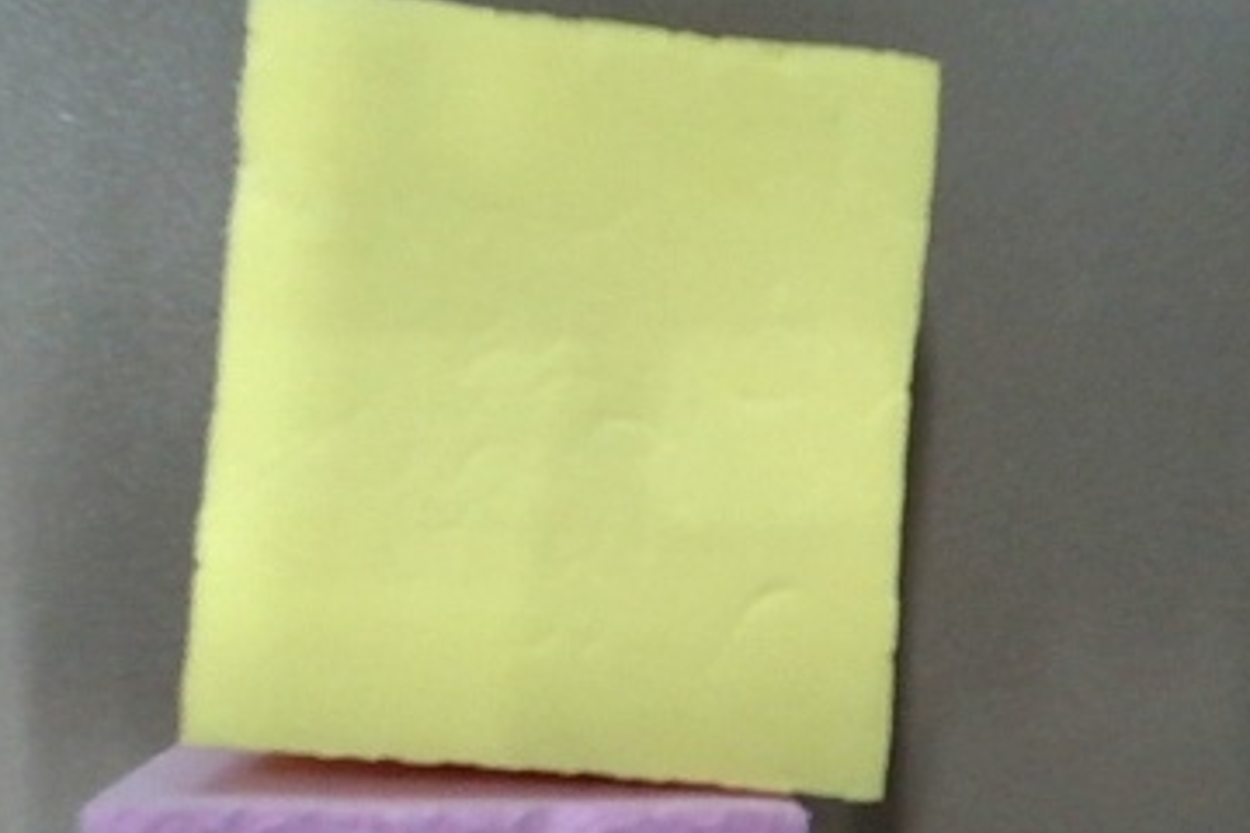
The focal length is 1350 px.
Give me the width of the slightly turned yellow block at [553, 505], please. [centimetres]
Maybe 5.7 centimetres.
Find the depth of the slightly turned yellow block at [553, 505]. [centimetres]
11.1 centimetres from the camera.
